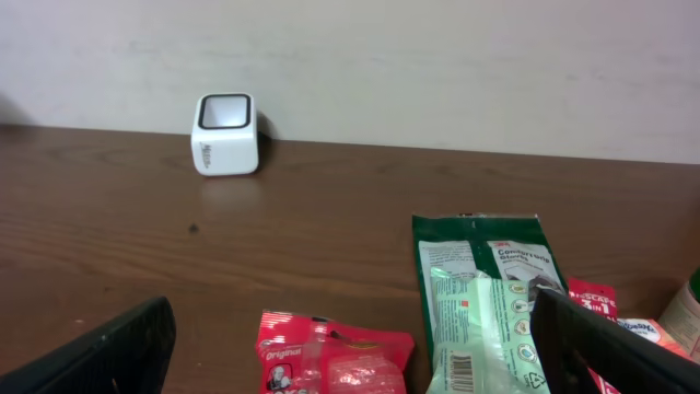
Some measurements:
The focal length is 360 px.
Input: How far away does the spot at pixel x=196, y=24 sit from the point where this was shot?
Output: Depth: 53.8 centimeters.
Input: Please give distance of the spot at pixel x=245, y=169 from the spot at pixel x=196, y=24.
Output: That's roughly 24.4 centimeters.
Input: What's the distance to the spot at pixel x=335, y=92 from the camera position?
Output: Maybe 57.1 centimeters.
